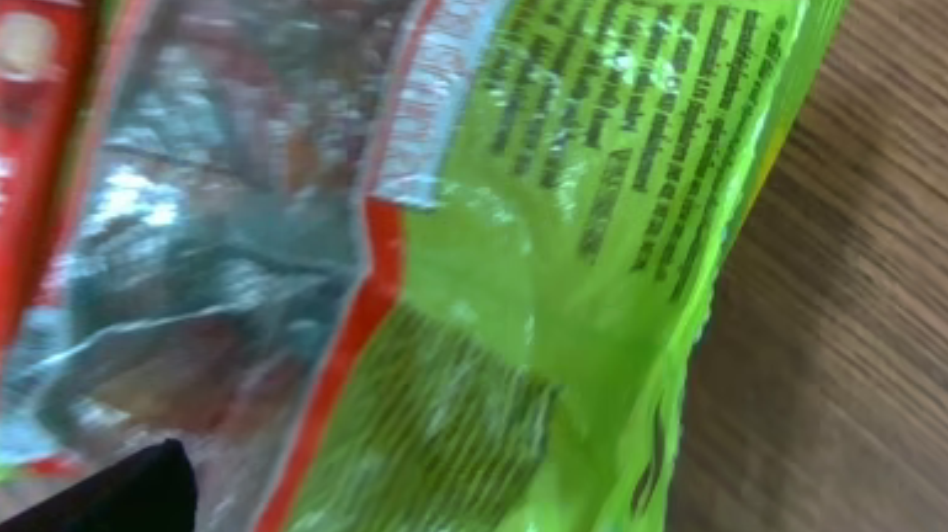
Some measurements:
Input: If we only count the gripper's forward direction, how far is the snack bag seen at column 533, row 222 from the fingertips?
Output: ~43 millimeters
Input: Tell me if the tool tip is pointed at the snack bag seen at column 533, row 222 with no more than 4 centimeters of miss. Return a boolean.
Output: True
